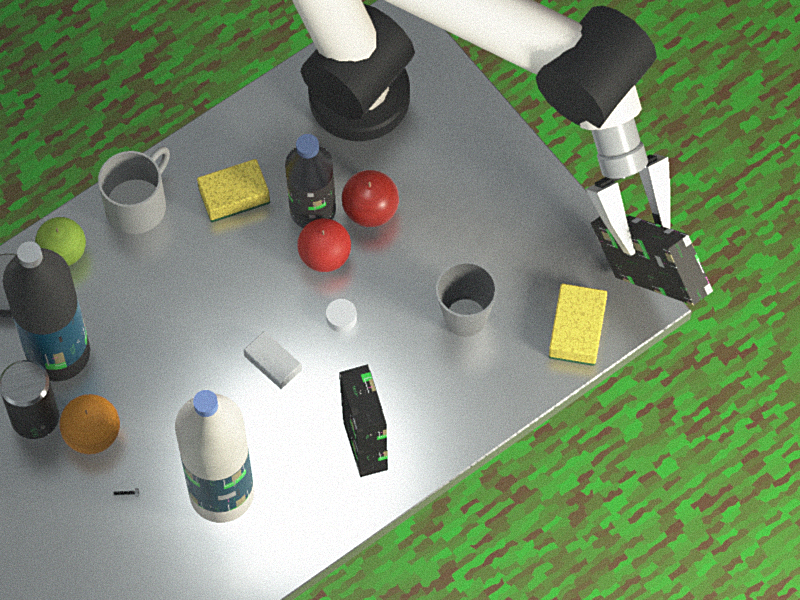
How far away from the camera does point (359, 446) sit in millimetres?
3736

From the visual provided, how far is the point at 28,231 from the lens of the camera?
4.00 metres

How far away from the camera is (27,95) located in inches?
200.77

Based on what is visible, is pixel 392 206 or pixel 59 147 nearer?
pixel 392 206

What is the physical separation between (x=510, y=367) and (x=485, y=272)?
0.14m

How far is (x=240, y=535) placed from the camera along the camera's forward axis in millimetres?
3805

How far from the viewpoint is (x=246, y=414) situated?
387.8 centimetres

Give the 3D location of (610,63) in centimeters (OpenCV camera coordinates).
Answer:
(27.0, -30.3, 369.7)

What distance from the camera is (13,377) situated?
377.2 centimetres

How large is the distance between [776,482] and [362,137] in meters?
1.13

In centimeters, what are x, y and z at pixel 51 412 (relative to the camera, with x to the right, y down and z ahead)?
(-46.2, 14.9, 382.3)

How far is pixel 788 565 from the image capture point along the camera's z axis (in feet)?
15.47

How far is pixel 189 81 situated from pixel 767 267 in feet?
3.51

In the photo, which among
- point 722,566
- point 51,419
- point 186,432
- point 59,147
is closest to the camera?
point 186,432

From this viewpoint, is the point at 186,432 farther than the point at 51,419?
No

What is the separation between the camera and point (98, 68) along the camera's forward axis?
16.802 feet
